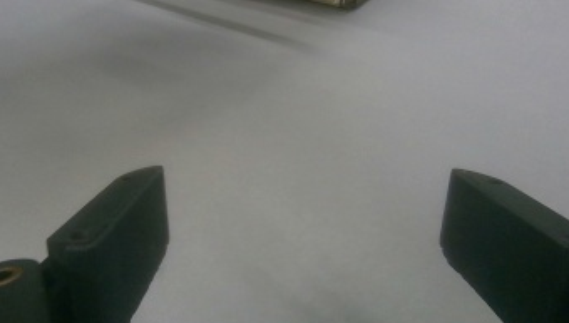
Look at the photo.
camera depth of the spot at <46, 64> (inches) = 11
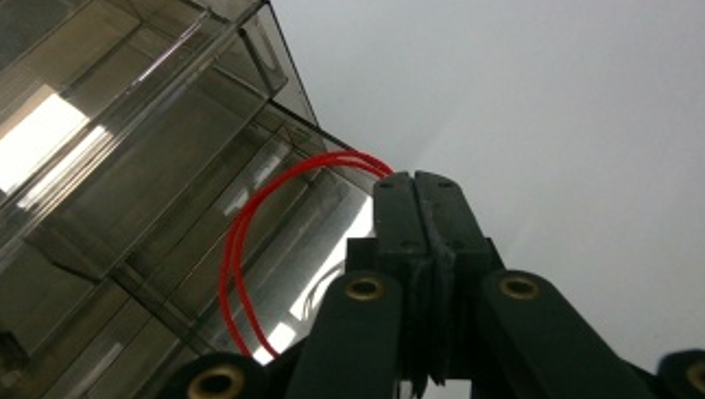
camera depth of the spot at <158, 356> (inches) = 7
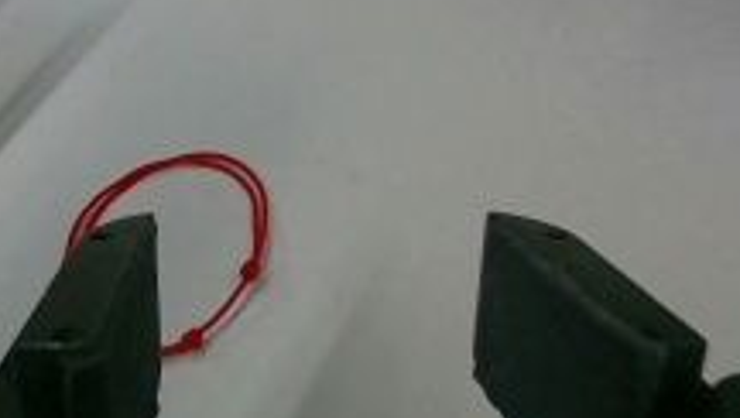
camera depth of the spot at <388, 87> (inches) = 8
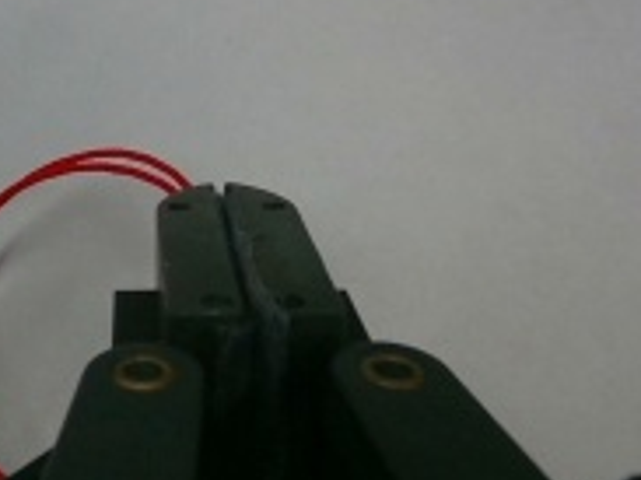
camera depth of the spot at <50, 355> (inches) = 5
